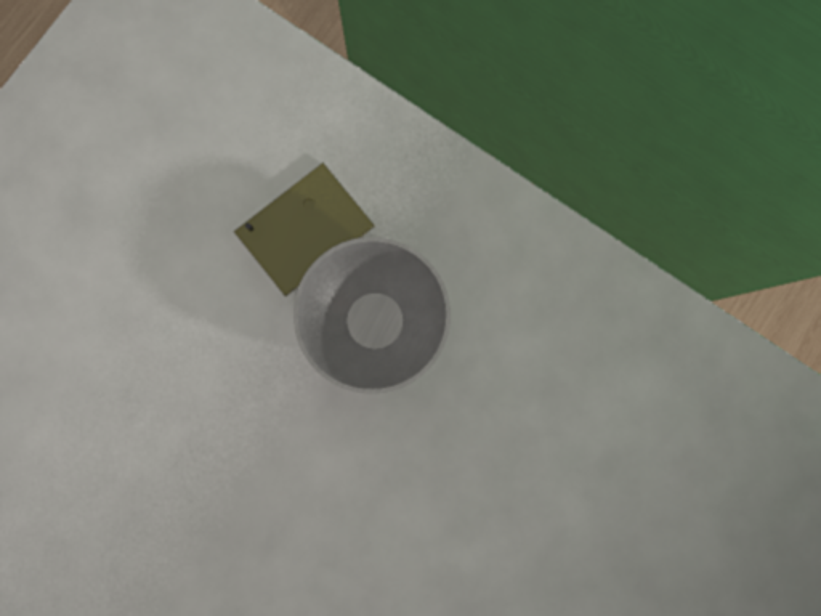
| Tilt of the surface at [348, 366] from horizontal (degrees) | 56° |
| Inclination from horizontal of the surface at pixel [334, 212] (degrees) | 0° |
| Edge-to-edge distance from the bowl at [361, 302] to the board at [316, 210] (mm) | 28 millimeters |
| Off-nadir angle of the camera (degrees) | 6° |
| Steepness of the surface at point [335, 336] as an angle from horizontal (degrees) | 49° |
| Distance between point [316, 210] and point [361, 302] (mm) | 103 millimeters |
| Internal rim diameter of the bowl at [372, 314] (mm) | 134 millimeters |
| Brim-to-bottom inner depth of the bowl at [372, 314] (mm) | 67 millimeters |
